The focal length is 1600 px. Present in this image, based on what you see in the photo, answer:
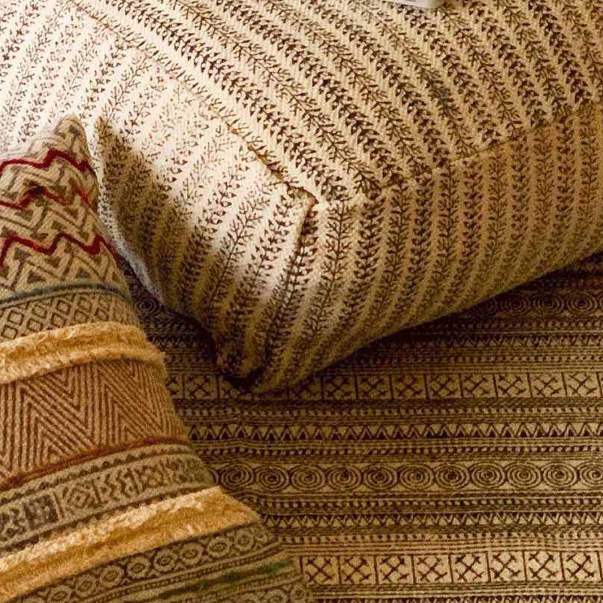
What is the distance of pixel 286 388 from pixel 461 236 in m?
0.21

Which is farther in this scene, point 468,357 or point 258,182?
point 468,357

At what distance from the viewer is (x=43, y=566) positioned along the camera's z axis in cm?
106

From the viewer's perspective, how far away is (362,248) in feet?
4.04

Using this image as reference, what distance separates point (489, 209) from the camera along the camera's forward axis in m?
1.30

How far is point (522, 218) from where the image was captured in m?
1.33

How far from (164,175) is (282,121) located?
0.40 ft

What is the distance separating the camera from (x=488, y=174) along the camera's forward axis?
1.28 m

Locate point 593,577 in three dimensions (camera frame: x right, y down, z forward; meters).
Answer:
(0.22, 0.21, 1.28)

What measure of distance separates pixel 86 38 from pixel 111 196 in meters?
0.13

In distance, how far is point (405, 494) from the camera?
132 cm

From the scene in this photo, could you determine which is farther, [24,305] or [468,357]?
[468,357]

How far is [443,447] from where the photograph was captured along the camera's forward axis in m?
1.36

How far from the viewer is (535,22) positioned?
1.31 m

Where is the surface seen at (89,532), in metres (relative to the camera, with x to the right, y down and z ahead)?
(-0.14, 0.15, 1.07)

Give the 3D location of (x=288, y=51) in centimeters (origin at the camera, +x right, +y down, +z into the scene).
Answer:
(-1, -20, 125)

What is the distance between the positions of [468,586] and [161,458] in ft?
0.93

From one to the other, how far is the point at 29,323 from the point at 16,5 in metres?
0.36

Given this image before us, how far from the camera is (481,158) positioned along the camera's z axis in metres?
1.27

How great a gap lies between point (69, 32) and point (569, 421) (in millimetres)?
535

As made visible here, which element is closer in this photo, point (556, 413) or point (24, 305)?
point (24, 305)
